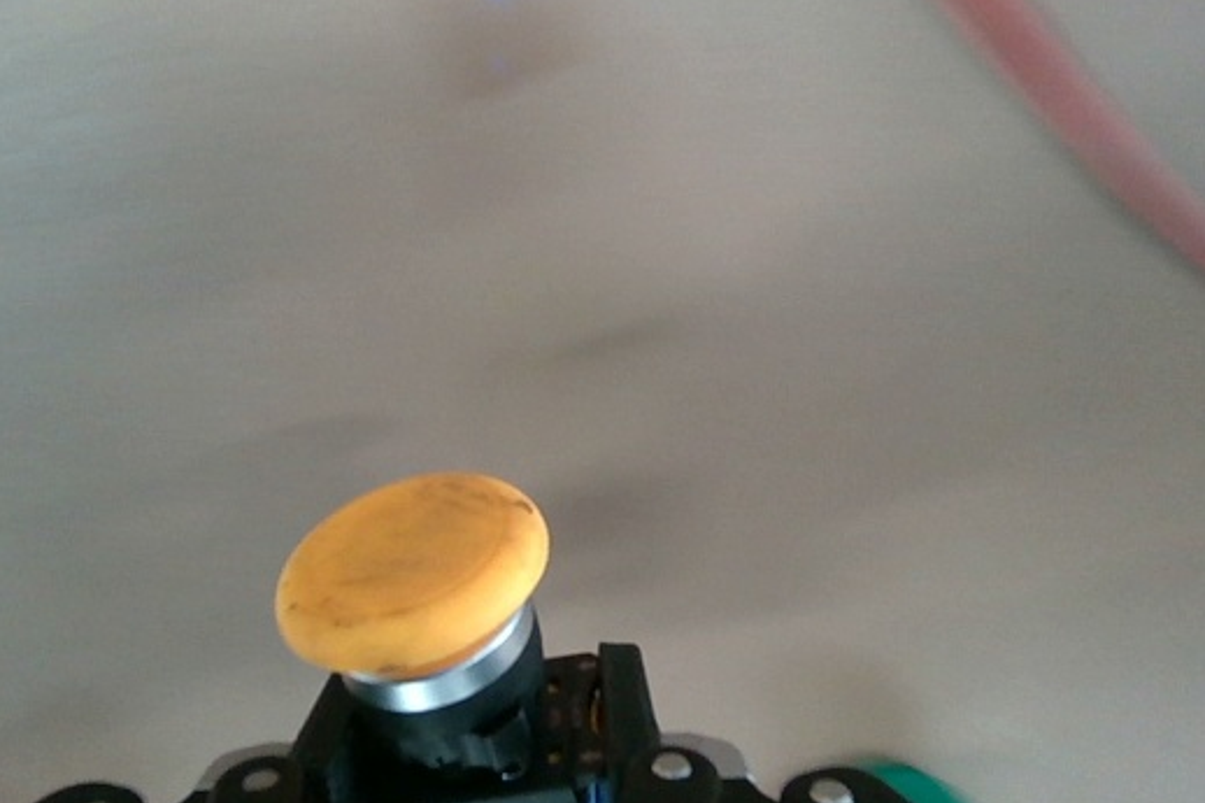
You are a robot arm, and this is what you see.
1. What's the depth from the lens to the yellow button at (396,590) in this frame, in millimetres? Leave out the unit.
118
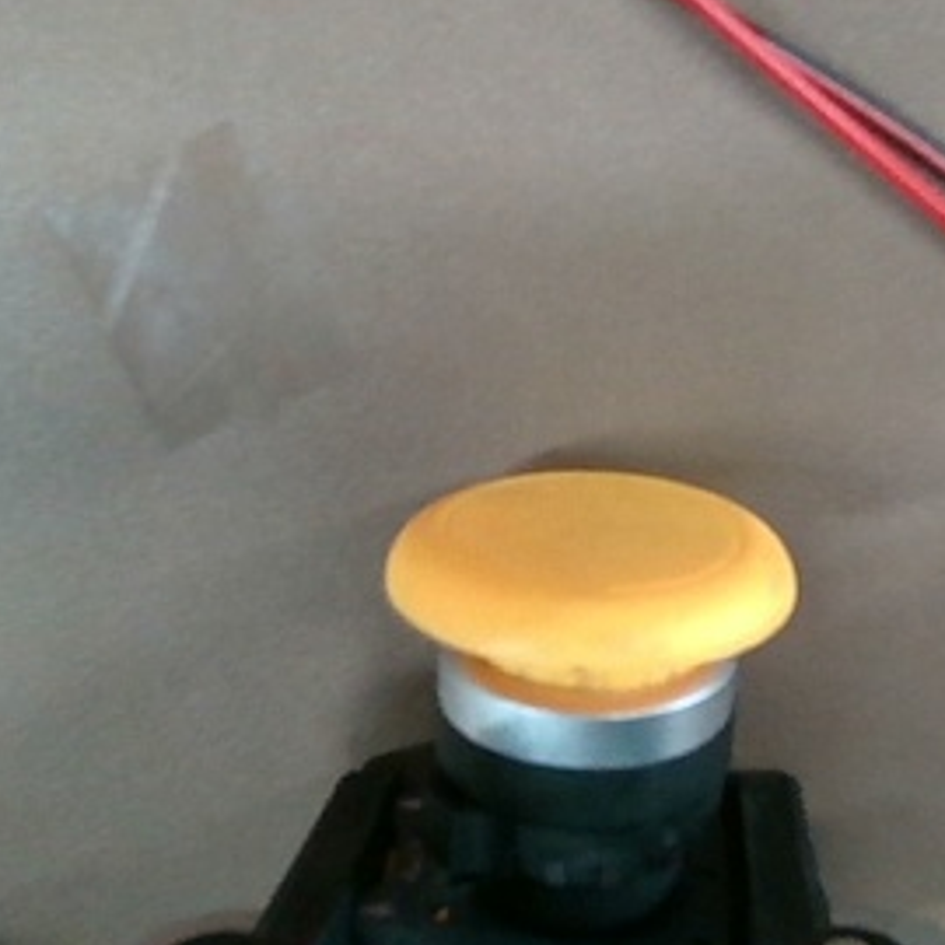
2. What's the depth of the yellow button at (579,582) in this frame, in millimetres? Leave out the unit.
126
